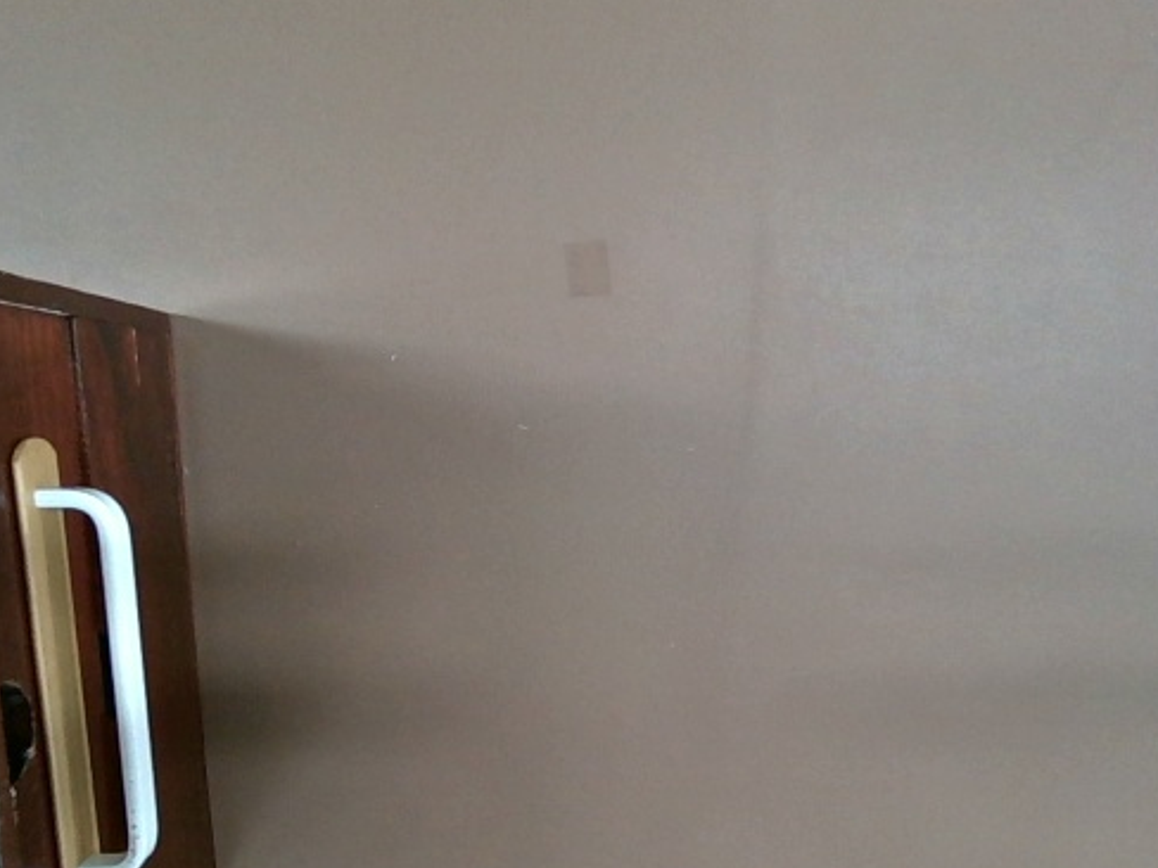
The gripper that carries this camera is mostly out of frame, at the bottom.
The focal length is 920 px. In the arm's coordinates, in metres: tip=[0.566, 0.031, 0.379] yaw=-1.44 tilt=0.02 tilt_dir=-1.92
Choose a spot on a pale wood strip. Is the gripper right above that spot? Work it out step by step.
Pale wood strip: at (43, 672)
Where the gripper would land: (513, 540)
Error right in the picture: about -0.187 m
Error up in the picture: about -0.025 m
Picture right, in the arm's axes = (cos(yaw), sin(yaw)) = (cos(-1.44), sin(-1.44)) = (0.130, -0.991)
Picture up, in the arm's axes = (-sin(yaw), cos(yaw)) = (0.991, 0.130)
Move = error right * picture right + error up * picture up = -0.187 * (0.130, -0.991) + (-0.025) * (0.991, 0.130) = (-0.049, 0.182) m
Target = tip + move = (0.566, 0.031) + (-0.049, 0.182) = (0.517, 0.213) m
Distance to move = sqrt((-0.049)^2 + 0.182^2) = 0.188 m
Lined up (within 0.02 m)? 0.188 >= 0.02, so no
